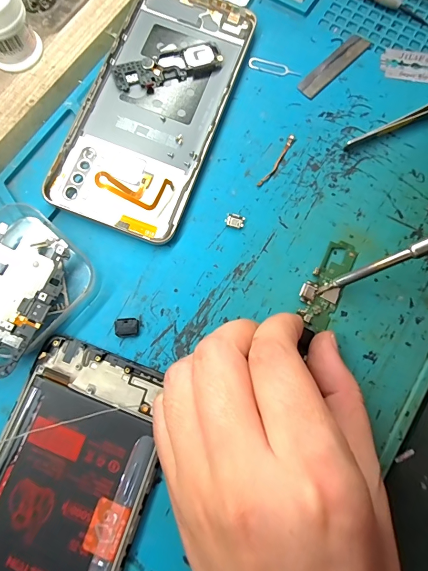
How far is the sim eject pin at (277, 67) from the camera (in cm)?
21.6
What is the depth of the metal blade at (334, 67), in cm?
21.4
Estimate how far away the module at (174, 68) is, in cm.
21.0
